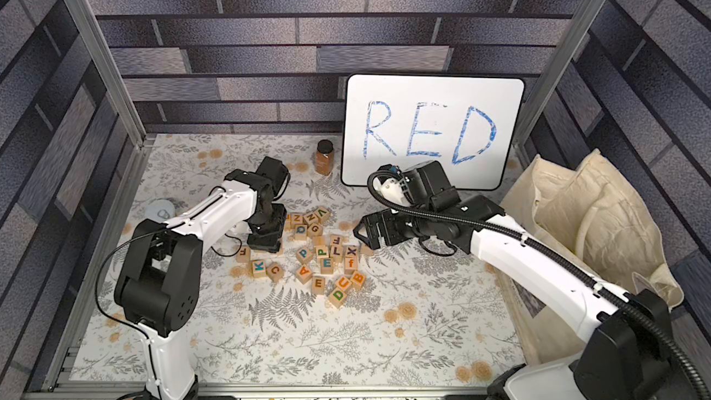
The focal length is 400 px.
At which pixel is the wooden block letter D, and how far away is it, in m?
(336, 297), 0.882 m
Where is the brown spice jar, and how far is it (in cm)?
(325, 156), 107.9 cm
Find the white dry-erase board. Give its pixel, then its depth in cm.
(469, 124), 96.6 cm
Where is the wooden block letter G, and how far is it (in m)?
(275, 271), 0.921 m
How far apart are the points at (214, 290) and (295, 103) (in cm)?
57.8
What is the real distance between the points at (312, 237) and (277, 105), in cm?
43.3
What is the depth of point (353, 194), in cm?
110.3
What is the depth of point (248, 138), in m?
1.236
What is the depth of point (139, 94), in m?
1.153
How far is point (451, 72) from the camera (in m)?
1.115
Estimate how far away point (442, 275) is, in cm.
94.7
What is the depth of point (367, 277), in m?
0.940
